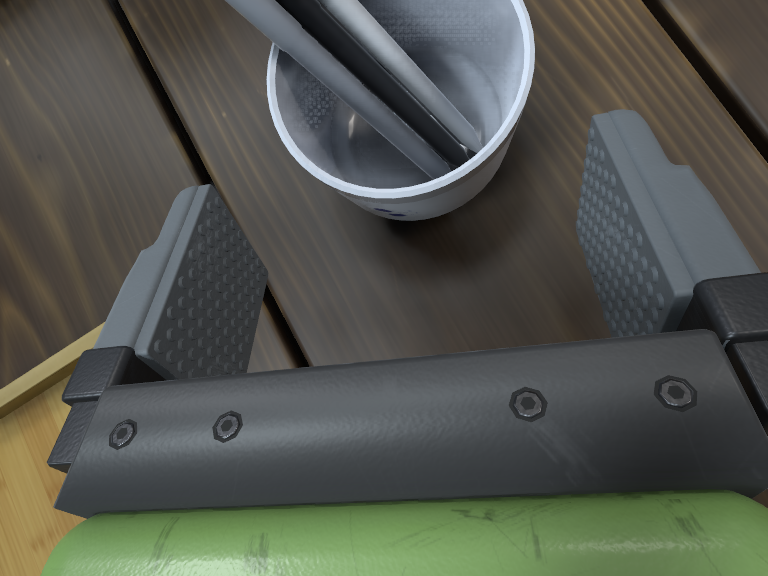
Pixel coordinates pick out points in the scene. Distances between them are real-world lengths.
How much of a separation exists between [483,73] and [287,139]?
0.091 m

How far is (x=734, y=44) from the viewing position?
18.6 cm

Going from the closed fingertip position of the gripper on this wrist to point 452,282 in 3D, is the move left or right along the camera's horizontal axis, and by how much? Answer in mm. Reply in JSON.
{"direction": "right", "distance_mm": 25}

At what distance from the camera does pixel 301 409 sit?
68 millimetres

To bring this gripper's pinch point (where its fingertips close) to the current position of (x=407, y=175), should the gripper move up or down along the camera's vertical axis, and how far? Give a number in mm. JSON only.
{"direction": "up", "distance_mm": 26}

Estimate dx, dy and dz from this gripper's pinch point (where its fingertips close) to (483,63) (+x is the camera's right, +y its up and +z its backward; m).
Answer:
(0.035, 0.067, -0.057)

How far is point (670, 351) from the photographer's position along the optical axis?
61 mm

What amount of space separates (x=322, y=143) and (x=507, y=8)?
0.272 ft

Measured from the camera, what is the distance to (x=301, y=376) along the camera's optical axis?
72 millimetres

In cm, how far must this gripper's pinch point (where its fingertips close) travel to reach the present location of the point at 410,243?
7.6

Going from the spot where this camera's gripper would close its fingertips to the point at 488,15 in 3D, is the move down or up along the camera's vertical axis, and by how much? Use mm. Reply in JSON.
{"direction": "up", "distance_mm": 71}

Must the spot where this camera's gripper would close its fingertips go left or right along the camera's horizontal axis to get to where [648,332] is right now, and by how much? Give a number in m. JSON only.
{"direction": "right", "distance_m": 0.044}

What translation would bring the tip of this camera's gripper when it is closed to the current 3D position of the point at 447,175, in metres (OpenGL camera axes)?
(0.014, 0.012, -0.011)

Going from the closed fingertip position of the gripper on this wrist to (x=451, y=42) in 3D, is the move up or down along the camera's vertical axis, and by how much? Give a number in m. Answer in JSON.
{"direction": "up", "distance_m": 0.077}

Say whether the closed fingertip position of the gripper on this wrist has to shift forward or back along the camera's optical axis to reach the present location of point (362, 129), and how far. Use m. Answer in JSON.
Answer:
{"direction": "forward", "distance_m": 0.079}

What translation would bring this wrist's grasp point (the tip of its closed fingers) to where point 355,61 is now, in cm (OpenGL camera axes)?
(-1.5, 5.5, -3.0)

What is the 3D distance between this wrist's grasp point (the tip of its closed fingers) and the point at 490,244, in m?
0.080

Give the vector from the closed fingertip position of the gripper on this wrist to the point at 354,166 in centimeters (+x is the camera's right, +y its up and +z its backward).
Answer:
(-1.8, 3.1, -7.6)

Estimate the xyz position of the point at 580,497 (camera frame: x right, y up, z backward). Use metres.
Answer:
(0.023, -0.025, -0.055)

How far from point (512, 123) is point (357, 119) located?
9.0 centimetres
